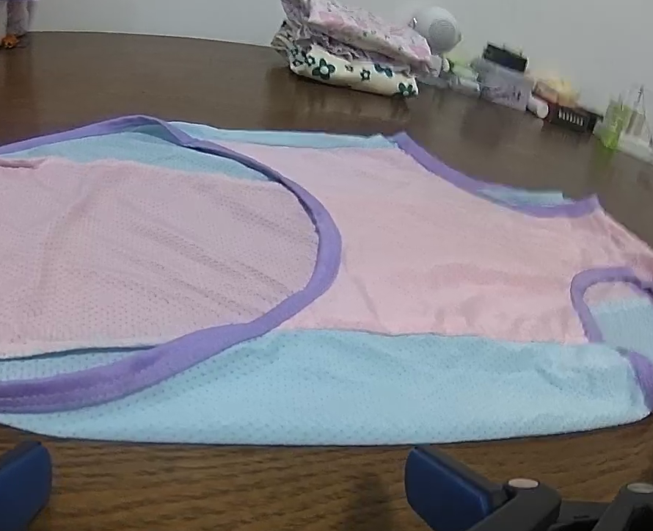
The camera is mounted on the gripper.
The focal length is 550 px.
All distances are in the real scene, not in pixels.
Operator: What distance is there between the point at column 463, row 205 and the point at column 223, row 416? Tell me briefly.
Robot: 0.28 metres or so.
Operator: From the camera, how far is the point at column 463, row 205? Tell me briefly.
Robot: I'd estimate 0.39 metres.
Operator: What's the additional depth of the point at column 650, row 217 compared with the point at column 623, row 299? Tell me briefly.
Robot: About 0.23 metres.
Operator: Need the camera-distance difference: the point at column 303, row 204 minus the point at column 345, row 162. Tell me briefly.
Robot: I'd say -0.08 metres.
